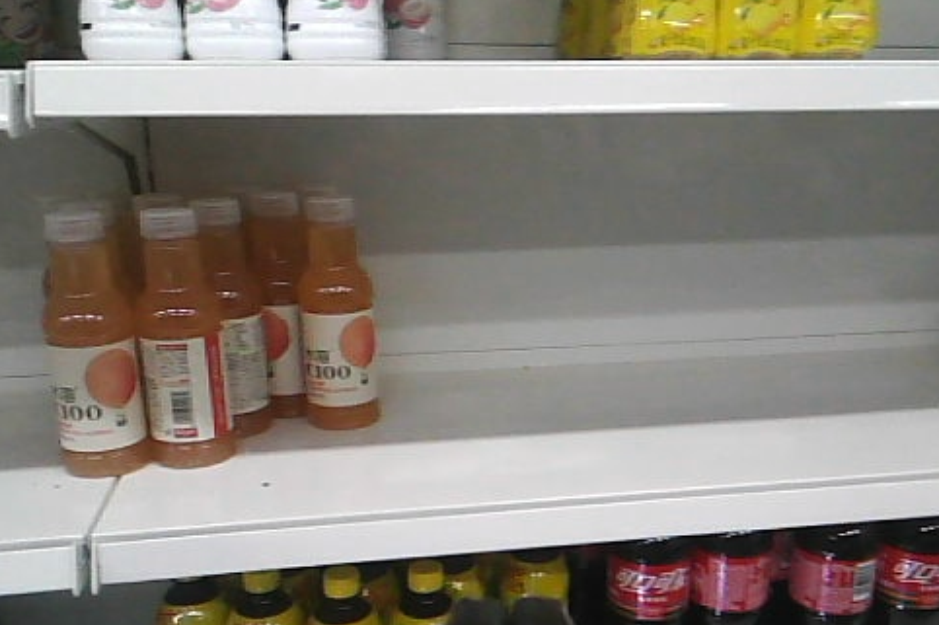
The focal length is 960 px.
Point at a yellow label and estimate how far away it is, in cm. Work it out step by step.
Position in the image: (754, 20)
Opposite edges: (717, 25), (795, 25)
Size in the image = 795 − 717 = 78 px
Physical size ≈ 5.7 cm
Depth = focal length × physical size / size in the image = 960 × 5.7 / 78 = 70.2 cm
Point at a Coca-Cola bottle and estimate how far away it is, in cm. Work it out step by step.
Position in the image: (647, 571)
Opposite edges: (610, 624), (678, 624)
Size in the image = 678 − 610 = 68 px
Physical size ≈ 6.4 cm
Depth = focal length × physical size / size in the image = 960 × 6.4 / 68 = 90.4 cm
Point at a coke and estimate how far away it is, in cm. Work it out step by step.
Position in the image: (836, 555)
Opposite edges: (793, 609), (865, 613)
Size in the image = √((865 − 793)² + (613 − 609)²) = 72 px
Physical size ≈ 6.6 cm
Depth = focal length × physical size / size in the image = 960 × 6.6 / 72 = 88.0 cm
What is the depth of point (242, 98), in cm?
55.9
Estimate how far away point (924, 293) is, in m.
1.061
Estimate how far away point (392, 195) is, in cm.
94.2
